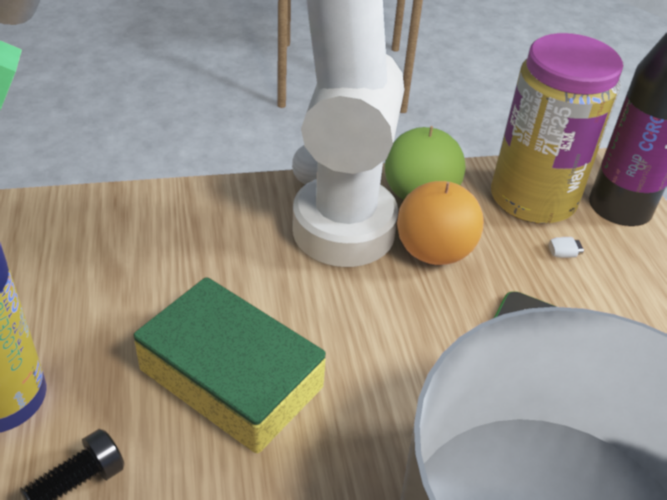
In this picture, how far from the camera is the sponge @ <231, 362>? Reply in plain English.
The camera is 0.526 m from the sponge @ <231, 362>.
quick check: the bolt @ <78, 468> or the jar @ <555, 126> closer to cam? Reply in plain English.
The closer one is the bolt.
Quick one: the plug @ <565, 247> nearer the lens than pixel <289, 399>? Yes or no?
No.
